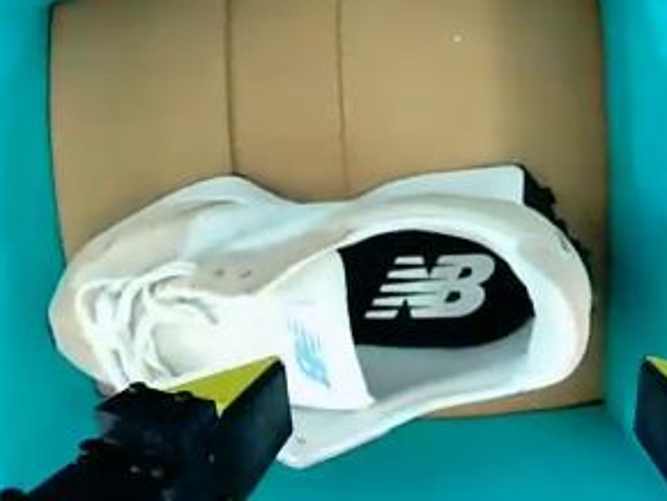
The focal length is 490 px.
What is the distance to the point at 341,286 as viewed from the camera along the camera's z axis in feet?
0.54

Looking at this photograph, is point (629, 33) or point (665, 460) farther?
point (629, 33)

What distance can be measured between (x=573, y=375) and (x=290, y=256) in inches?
7.82

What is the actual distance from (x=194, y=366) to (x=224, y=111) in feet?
0.47

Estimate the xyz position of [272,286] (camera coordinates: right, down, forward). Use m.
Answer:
(-0.021, 0.012, 0.163)

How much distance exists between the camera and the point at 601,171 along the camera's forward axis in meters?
0.23

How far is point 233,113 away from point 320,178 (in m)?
0.06

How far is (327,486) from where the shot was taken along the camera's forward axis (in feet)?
0.77

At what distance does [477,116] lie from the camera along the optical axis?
0.788 ft

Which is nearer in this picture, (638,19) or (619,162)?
(638,19)

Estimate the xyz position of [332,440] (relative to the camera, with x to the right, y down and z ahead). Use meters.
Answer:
(-0.004, 0.072, 0.177)

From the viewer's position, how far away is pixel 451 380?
189 mm

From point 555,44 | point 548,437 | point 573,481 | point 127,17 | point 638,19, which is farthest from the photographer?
point 127,17

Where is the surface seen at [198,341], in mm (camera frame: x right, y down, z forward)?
(-54, 36, 187)

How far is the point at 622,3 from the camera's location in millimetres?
184

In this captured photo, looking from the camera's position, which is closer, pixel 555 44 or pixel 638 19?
pixel 638 19

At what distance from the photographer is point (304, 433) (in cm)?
17.7

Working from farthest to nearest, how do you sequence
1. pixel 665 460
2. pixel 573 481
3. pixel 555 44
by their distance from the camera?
1. pixel 555 44
2. pixel 573 481
3. pixel 665 460

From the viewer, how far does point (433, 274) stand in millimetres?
218

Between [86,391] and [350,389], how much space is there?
25.3 centimetres

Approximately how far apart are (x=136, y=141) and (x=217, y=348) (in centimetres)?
15.9

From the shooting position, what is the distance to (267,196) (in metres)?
0.26

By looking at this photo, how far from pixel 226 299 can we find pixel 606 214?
0.671 feet
